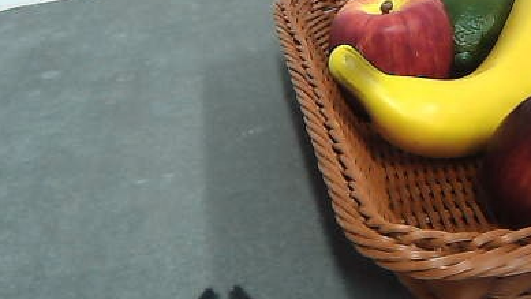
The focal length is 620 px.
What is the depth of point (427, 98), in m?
0.301
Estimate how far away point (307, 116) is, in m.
0.292
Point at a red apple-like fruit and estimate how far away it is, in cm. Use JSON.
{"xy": [397, 23], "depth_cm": 33.2}
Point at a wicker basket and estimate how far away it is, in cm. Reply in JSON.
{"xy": [410, 212], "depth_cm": 30.0}
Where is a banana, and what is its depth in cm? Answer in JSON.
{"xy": [427, 116], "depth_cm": 29.8}
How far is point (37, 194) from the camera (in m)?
0.378
